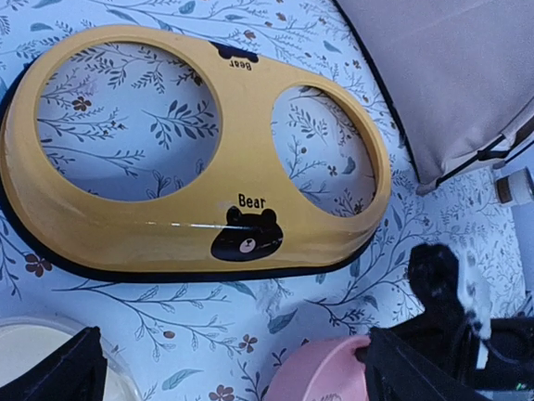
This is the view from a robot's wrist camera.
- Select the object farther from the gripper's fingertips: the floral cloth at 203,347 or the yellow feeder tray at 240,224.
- the floral cloth
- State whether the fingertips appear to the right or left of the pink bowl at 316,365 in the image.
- left
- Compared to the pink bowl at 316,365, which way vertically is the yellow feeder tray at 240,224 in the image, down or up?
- up
